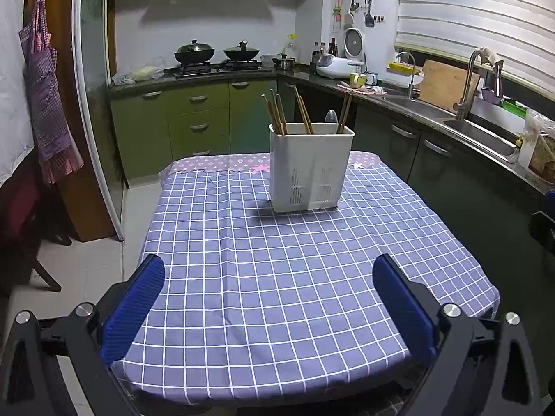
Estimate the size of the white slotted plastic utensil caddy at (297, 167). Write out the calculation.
Actual span ≈ 14.4 cm
Endpoints: (270, 168), (347, 167)
Span in pixels = √((347 - 270)² + (168 - 167)²) = 77 px
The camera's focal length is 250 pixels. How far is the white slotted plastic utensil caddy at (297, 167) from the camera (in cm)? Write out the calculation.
Depth = focal length · actual span / span in pixels = 250 · 14.4 / 77 = 46.8 cm
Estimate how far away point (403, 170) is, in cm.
103.1
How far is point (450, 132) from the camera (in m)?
0.79
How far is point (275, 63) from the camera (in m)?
2.06
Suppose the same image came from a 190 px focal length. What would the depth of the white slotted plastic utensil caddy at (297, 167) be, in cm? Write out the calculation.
Depth = focal length · actual span / span in pixels = 190 · 14.4 / 77 = 35.5 cm
